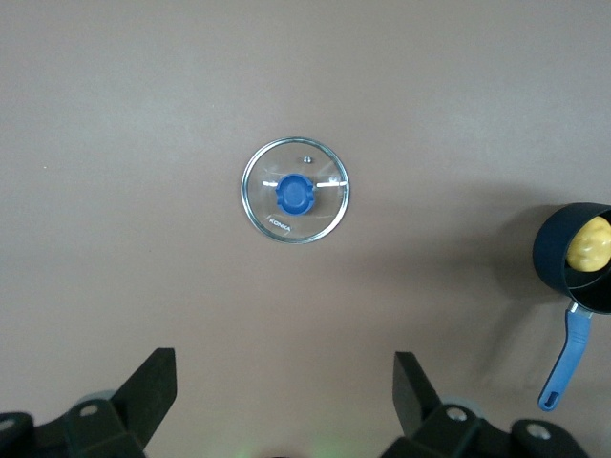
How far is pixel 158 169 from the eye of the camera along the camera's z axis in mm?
589

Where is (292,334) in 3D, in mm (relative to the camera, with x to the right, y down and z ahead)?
(-28, 178, 650)

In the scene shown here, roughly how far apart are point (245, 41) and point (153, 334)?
0.507 meters

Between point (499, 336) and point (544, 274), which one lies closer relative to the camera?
point (544, 274)

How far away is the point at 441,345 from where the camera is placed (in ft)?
2.173

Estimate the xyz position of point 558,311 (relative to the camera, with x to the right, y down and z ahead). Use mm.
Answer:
(449, 141, 657)

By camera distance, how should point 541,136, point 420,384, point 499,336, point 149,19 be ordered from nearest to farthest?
1. point 420,384
2. point 149,19
3. point 541,136
4. point 499,336

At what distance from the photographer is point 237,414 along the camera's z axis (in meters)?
0.678

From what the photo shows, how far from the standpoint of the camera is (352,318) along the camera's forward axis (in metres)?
0.647

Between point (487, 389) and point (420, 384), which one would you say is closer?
point (420, 384)

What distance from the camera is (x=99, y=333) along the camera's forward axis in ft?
2.100

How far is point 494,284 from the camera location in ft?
2.109

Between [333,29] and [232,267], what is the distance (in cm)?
40.9

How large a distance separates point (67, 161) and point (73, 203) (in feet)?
0.220

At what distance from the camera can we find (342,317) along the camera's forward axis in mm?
646

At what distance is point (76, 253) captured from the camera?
0.612 meters

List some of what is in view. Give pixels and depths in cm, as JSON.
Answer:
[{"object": "pot", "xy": [553, 259], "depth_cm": 57.5}, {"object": "potato", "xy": [589, 243], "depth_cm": 56.3}, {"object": "lid", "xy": [294, 191], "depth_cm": 54.9}]

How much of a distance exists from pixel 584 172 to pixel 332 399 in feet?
1.920
